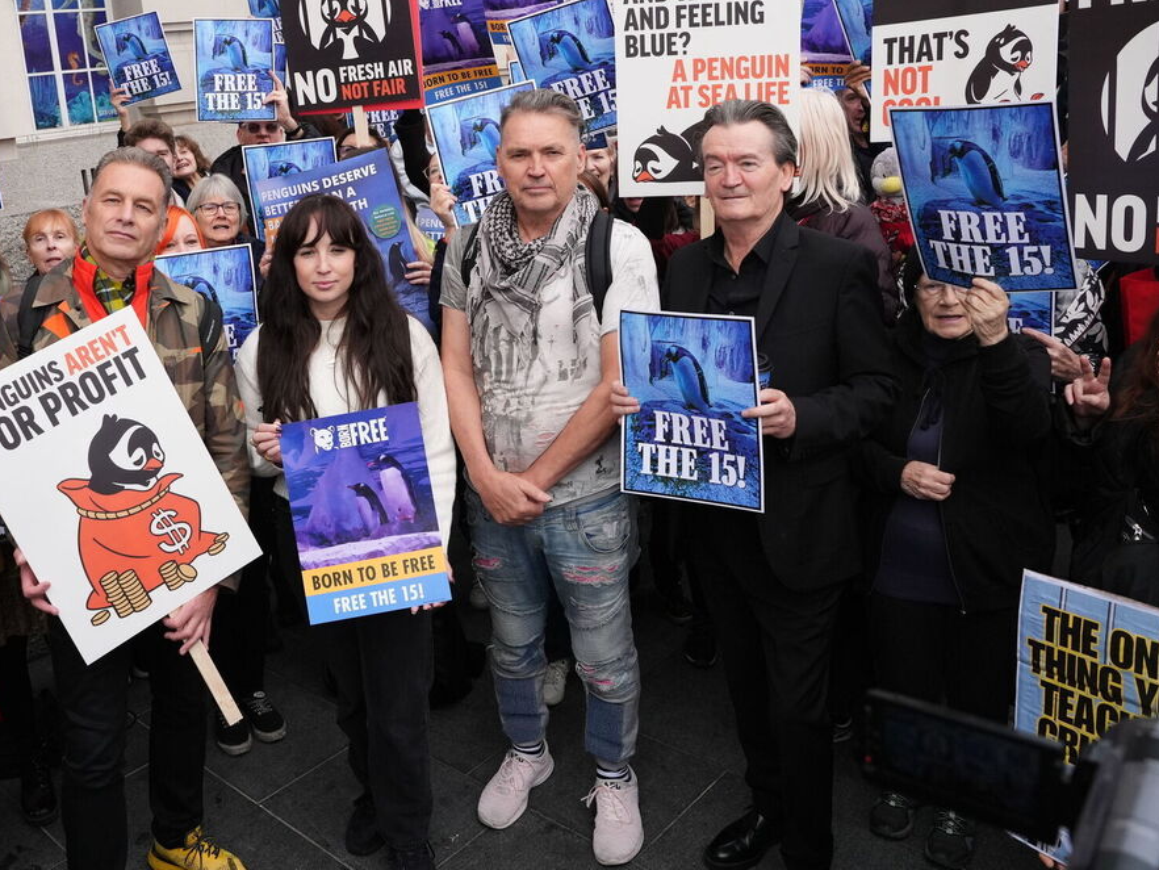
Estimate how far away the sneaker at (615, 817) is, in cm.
256.7
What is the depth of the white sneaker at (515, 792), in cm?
270.4
